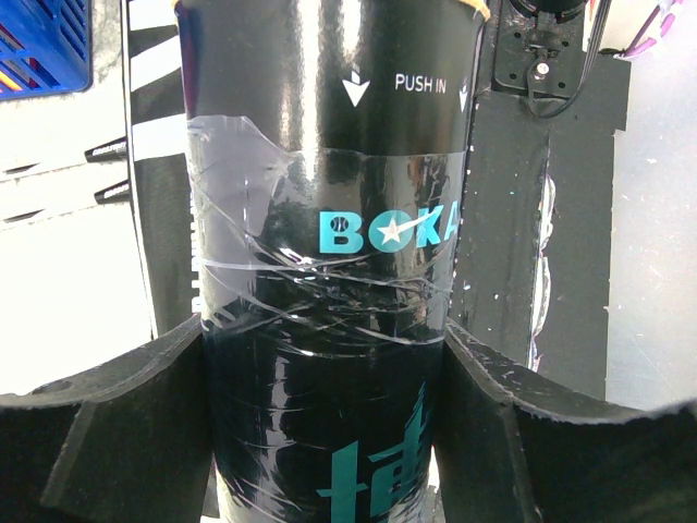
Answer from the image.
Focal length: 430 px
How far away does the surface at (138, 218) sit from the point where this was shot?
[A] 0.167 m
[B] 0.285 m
B
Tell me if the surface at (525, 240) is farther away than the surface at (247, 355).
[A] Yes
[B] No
A
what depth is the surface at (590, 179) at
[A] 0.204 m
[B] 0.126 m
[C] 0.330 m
C
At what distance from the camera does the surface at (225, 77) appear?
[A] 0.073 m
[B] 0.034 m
A
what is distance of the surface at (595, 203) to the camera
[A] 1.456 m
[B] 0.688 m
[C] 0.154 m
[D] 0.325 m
D
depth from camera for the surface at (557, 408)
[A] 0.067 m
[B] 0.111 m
A
